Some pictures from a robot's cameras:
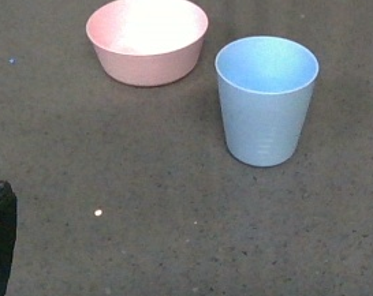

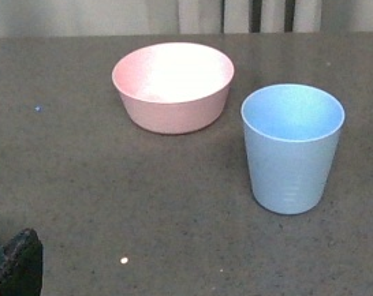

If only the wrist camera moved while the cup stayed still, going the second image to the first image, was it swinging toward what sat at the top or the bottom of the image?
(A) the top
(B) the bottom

(B) the bottom

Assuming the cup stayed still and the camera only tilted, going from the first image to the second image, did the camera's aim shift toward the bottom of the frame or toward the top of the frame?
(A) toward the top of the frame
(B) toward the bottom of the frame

(A) toward the top of the frame

